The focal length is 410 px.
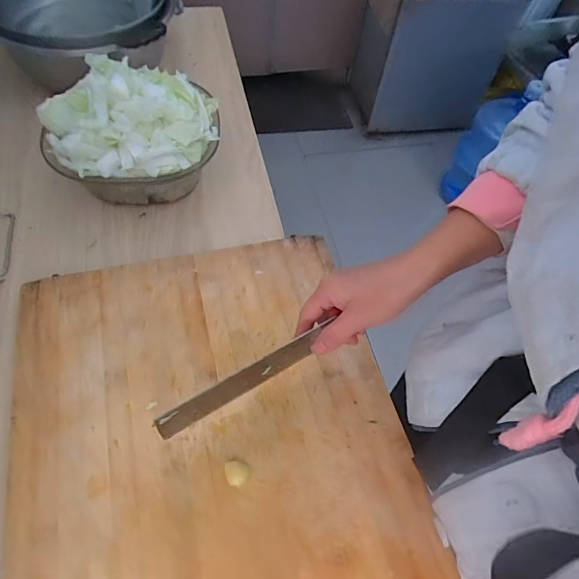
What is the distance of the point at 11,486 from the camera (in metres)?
0.364

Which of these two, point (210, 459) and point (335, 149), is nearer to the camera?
point (210, 459)

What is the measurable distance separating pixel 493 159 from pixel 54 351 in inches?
17.64

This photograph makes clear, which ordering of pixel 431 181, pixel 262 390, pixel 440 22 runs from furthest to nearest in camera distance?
pixel 431 181 → pixel 440 22 → pixel 262 390

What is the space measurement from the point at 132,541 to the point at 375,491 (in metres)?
0.216

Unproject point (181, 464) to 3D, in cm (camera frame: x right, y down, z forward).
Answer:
(-9.9, 16.1, 37.7)

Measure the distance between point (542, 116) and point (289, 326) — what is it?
297 mm

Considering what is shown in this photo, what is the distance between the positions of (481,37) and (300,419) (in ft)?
5.477

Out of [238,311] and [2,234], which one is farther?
[2,234]

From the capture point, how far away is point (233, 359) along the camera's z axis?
43.2cm

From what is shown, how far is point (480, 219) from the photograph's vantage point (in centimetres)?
31.1

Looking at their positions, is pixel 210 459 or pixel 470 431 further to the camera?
pixel 210 459

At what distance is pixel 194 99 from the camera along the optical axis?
54.1 centimetres

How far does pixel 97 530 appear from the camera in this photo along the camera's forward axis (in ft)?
1.144

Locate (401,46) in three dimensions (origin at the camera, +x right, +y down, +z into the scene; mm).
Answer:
(388, -843, 1425)

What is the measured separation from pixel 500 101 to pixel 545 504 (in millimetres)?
1423

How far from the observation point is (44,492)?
360 millimetres

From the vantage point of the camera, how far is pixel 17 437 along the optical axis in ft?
1.257

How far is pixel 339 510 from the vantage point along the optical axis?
372mm

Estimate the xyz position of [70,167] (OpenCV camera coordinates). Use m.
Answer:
(-0.262, -0.146, 0.492)

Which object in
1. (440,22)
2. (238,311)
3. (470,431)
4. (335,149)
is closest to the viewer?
(470,431)

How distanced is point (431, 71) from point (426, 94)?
0.314 ft

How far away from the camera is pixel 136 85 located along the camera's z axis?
48.9cm
